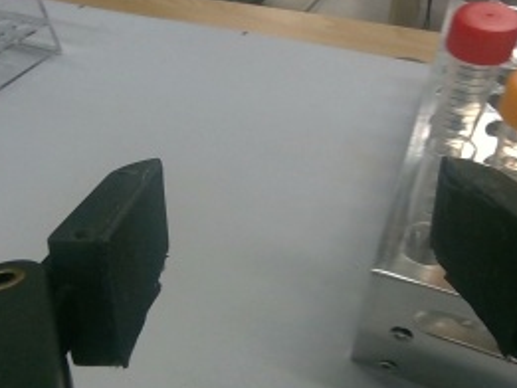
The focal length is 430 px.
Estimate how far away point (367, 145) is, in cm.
29.3
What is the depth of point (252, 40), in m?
0.399
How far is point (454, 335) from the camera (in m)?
0.150
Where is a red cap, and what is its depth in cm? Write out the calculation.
Position in the image: (484, 34)
Edges: (453, 23), (516, 41)
Size in pixels = sqrt((516 - 453)**2 + (41 - 23)**2) = 66 px
Real size ~ 1.9 cm
Depth = focal length * real size / size in pixels = 430 * 1.9 / 66 = 12.4 cm
